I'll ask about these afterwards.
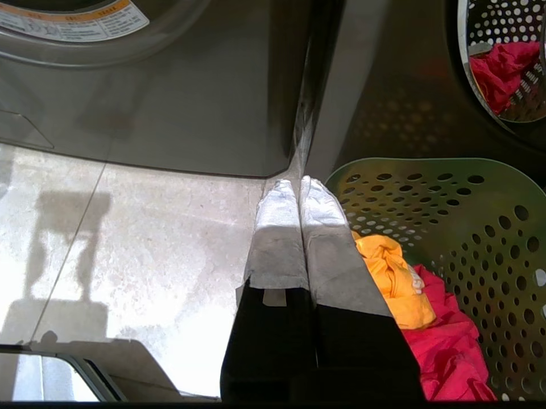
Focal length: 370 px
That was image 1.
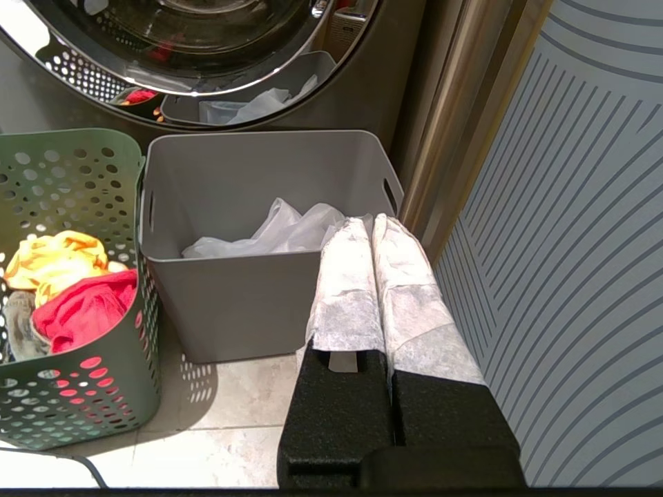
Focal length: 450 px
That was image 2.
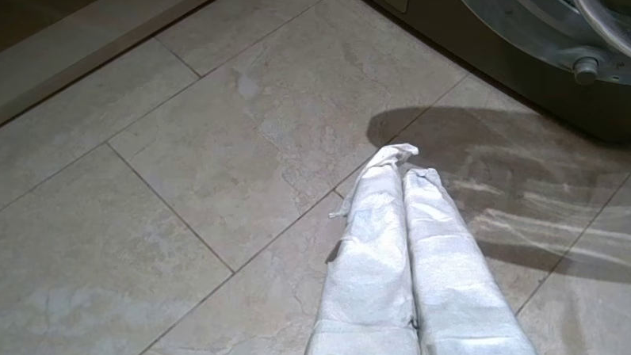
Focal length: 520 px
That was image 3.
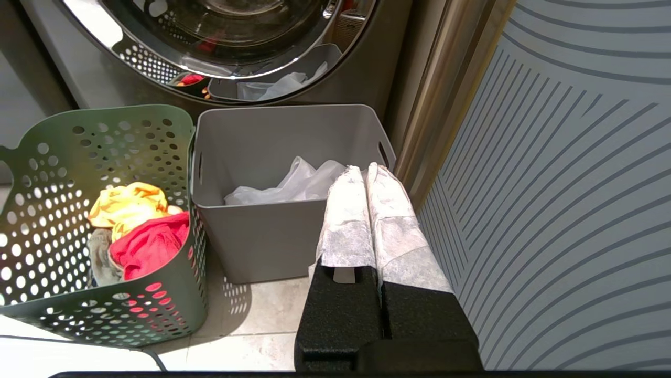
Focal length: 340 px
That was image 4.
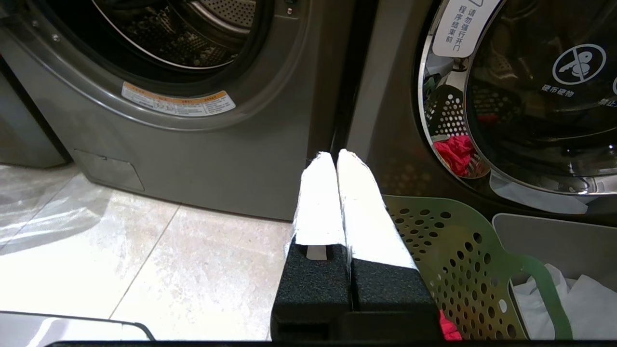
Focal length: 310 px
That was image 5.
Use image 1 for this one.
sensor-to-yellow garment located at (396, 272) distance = 54cm
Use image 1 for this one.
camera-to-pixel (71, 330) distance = 62cm
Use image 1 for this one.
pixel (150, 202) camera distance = 72cm
